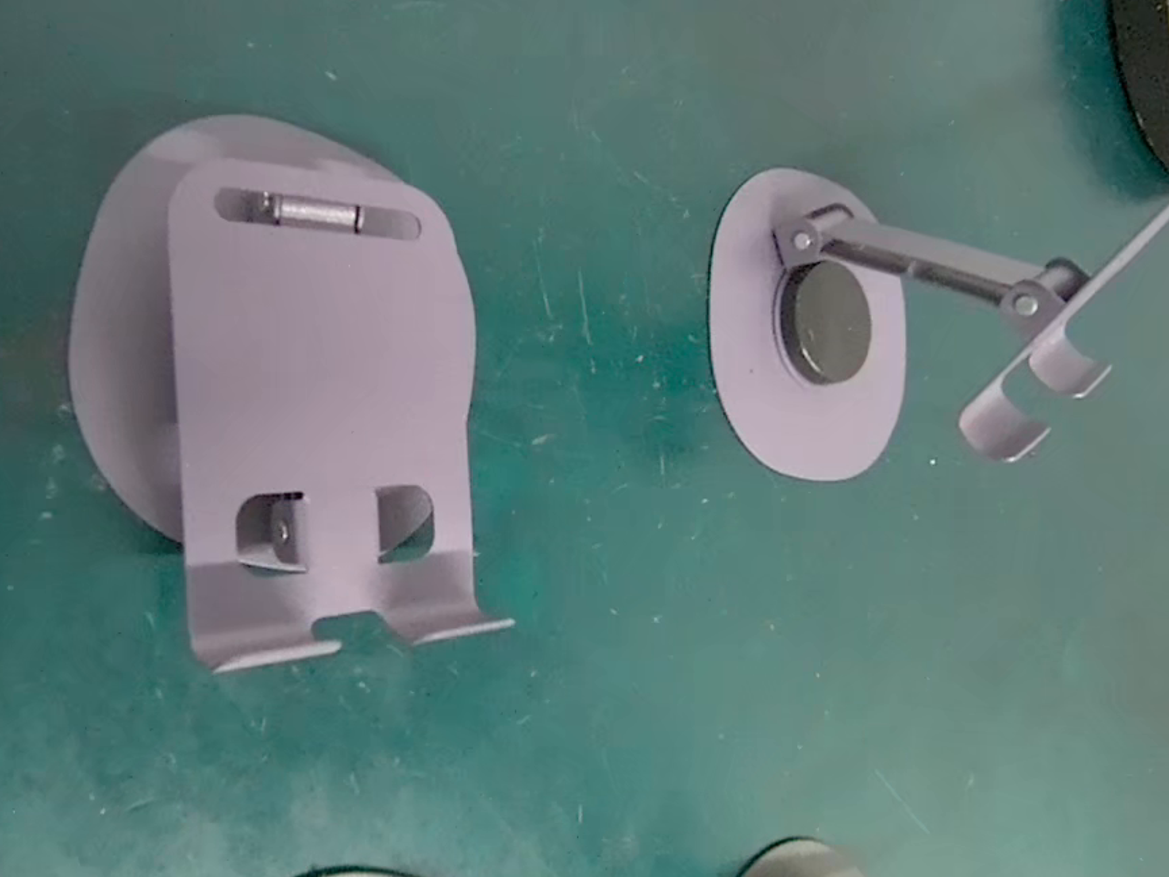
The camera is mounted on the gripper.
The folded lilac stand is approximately 7.7 cm in width.
